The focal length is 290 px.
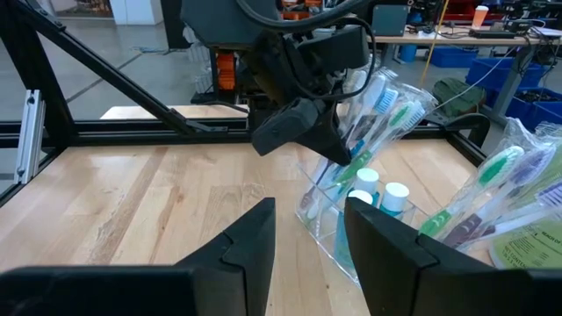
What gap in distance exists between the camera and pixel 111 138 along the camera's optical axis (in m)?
0.516

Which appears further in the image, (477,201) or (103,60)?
(103,60)

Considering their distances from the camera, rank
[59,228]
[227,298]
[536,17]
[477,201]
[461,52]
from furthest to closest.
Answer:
[461,52] > [536,17] > [59,228] > [477,201] > [227,298]

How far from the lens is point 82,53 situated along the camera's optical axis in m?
0.435

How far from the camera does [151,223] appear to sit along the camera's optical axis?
14.23 inches

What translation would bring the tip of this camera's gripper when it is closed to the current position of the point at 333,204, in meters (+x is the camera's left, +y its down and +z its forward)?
(-0.050, 0.034, 0.227)

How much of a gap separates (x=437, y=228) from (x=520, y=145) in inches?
3.27

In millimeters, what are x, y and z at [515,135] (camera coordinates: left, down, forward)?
(-137, -14, 165)

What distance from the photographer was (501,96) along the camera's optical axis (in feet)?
8.149

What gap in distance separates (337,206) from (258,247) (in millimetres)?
272

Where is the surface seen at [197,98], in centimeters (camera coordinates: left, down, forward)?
(80.6, -57.4, 267.4)

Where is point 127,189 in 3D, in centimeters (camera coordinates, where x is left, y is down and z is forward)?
(22.9, 4.4, 41.8)

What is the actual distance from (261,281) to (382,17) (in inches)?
84.95

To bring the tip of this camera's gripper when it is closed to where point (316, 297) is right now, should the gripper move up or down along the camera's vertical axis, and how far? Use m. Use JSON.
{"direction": "down", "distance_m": 0.119}

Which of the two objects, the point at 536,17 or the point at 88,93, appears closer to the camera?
the point at 536,17

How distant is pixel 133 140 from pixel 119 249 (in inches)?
10.02

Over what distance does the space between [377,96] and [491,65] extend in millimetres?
3183

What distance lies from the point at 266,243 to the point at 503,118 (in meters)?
3.123

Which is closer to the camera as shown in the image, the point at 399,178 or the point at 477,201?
the point at 477,201

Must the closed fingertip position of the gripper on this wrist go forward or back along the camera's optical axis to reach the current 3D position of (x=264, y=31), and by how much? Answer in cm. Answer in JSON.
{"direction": "forward", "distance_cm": 9.7}

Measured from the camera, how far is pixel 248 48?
0.208m

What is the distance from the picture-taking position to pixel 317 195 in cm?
35.4

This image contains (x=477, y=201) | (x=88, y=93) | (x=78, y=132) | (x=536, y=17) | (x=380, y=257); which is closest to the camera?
(x=380, y=257)

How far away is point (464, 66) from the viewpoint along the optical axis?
3349 mm

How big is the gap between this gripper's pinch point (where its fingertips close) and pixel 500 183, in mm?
143

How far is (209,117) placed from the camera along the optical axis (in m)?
0.576

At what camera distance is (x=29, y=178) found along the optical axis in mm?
430
